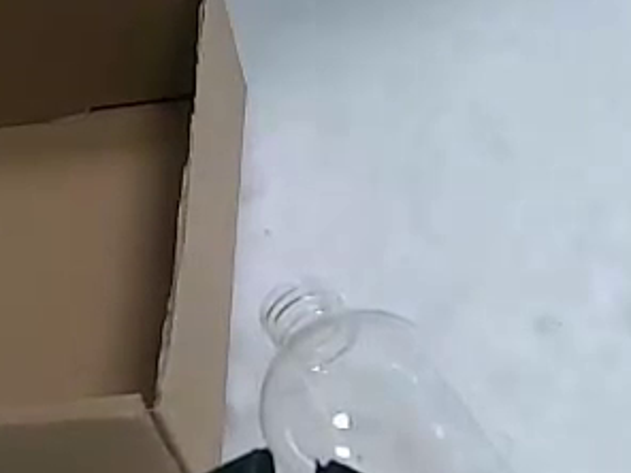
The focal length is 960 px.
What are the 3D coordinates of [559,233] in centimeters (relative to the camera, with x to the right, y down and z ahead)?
(6.6, -0.1, 26.0)

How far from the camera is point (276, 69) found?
0.322 m

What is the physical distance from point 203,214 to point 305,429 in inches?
2.23

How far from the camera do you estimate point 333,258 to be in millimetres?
263

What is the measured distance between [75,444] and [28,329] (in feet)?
0.277

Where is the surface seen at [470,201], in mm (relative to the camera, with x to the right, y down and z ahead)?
(43, -10, 271)

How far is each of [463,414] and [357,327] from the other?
0.036 m

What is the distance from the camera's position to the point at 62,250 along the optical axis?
276 mm

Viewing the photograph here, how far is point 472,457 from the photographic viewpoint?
0.216 metres

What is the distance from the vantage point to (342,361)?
0.237 meters

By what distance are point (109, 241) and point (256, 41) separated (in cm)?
9.6

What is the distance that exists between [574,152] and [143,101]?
13.4 centimetres

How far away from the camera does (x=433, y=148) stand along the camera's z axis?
287mm

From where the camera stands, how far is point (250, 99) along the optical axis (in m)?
0.313

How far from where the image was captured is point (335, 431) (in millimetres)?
219

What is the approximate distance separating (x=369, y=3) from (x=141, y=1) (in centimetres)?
8.7

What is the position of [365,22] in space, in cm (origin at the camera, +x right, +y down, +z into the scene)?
(1.7, -7.1, 33.1)

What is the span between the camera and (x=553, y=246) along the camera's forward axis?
257 mm
